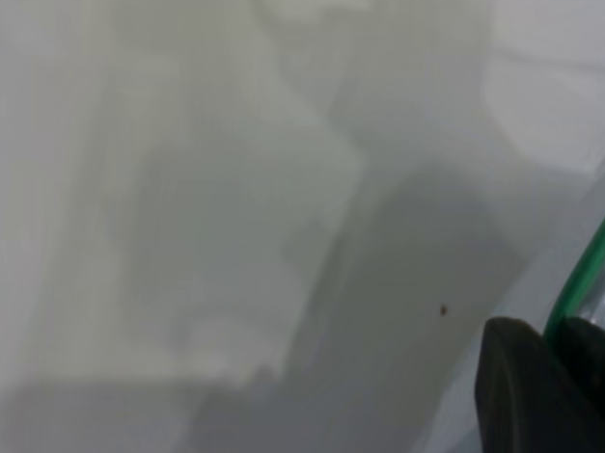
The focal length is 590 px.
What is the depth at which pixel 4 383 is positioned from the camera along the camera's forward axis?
0.721 ft

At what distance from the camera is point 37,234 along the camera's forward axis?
0.23m

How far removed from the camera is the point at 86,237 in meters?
0.24

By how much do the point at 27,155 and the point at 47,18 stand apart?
0.06m

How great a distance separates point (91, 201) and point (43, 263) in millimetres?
30

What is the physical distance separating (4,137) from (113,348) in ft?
0.31

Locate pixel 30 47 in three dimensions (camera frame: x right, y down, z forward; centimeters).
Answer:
(-11.4, -7.5, 25.1)

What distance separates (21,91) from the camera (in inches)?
9.67

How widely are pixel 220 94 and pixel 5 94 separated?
0.291 ft

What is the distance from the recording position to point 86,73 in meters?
0.26

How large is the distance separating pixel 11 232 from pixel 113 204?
0.04m

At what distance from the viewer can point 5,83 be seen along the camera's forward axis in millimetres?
245

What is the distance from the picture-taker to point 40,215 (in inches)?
9.29

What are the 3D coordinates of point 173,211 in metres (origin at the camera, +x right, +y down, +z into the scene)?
(-0.055, -0.006, 0.255)

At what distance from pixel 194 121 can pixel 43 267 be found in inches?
3.52

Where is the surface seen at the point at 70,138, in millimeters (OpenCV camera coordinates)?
(-96, -37, 247)

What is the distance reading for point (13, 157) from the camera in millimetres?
238

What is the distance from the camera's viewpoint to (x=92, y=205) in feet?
0.80
